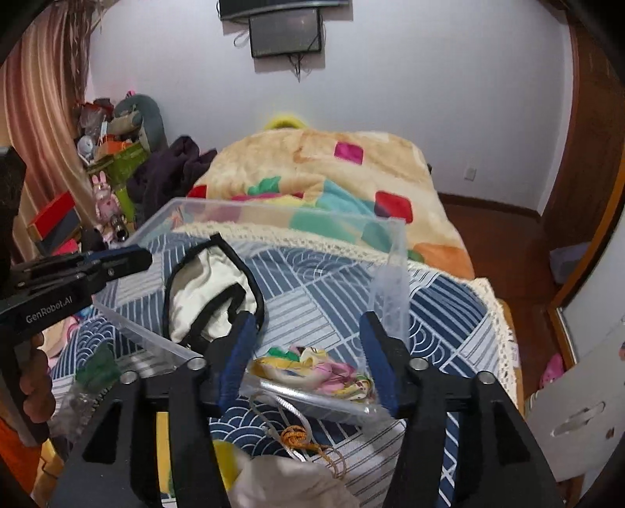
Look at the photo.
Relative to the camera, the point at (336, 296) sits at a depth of 232mm.
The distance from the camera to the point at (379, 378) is 81mm.
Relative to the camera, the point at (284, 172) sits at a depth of 583mm.
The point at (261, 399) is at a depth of 157mm.
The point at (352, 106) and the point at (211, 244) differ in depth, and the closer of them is the point at (211, 244).
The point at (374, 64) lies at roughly 981mm from the camera.
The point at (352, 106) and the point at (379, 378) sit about 1476mm from each other.
